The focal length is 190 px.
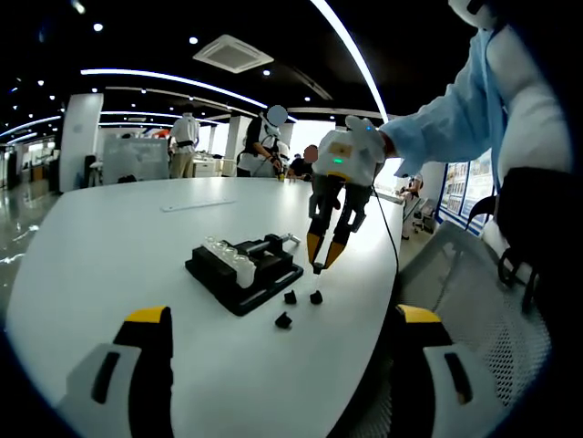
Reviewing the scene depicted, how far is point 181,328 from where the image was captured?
16.2 cm

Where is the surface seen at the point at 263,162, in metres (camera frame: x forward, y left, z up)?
(1.661, 0.222, 0.544)

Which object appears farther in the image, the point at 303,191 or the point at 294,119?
the point at 294,119

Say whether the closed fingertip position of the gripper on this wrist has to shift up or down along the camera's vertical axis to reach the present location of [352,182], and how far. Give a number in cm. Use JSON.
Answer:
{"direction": "up", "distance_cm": 10.7}

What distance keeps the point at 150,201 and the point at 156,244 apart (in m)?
0.34

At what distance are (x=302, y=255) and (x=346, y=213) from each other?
161 millimetres

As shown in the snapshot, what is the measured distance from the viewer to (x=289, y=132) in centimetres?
582.8

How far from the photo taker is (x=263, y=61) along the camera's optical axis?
2.01 metres

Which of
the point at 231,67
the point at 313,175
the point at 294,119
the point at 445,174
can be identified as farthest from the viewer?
the point at 294,119

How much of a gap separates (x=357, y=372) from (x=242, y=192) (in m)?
0.85

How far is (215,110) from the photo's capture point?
17.690ft

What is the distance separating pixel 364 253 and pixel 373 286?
0.15 m

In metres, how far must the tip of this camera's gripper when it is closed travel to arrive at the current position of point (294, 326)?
0.11

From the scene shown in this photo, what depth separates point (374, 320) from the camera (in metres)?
0.22

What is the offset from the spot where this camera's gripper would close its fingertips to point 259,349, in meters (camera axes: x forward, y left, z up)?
(0.048, 0.033, -0.071)

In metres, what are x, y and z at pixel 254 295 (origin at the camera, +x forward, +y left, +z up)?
(0.238, 0.044, -0.095)

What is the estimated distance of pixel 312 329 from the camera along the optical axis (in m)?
0.20

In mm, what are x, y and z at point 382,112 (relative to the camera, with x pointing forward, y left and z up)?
(3456, -2136, 2514)

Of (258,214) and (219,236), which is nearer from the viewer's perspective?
(219,236)

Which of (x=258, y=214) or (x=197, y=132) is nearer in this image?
(x=258, y=214)

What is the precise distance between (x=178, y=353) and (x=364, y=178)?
10.82 inches

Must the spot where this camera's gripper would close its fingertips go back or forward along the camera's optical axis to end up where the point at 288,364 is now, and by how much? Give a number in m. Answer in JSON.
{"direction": "forward", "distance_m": 0.036}

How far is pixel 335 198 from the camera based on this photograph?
26.3cm

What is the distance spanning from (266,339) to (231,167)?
228.31 inches

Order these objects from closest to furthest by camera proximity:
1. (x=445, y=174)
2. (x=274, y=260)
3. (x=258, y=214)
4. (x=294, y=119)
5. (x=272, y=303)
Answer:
(x=272, y=303)
(x=274, y=260)
(x=258, y=214)
(x=445, y=174)
(x=294, y=119)

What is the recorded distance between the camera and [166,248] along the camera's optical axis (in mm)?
302

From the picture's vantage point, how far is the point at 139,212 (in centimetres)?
43.2
